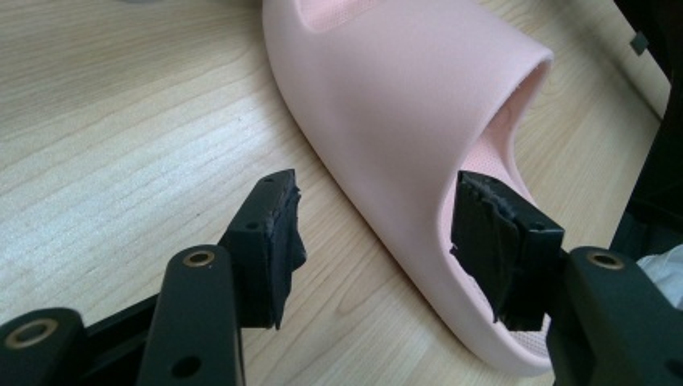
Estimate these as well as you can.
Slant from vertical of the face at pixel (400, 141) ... 25 deg
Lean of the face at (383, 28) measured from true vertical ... 57 deg
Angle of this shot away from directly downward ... 32 deg
